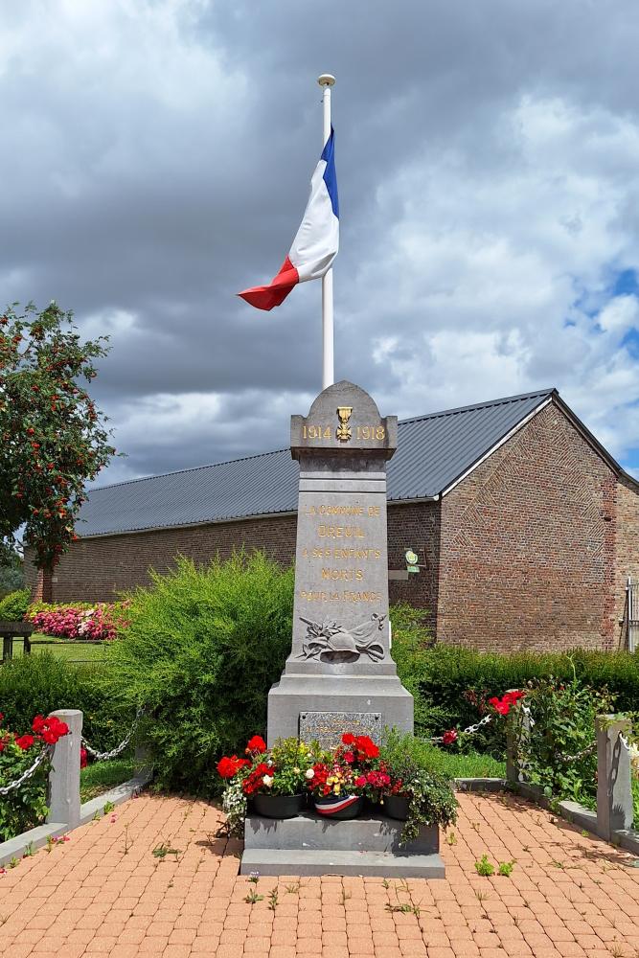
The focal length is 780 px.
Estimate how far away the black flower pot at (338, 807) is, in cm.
535.5
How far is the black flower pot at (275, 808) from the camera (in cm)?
536.3
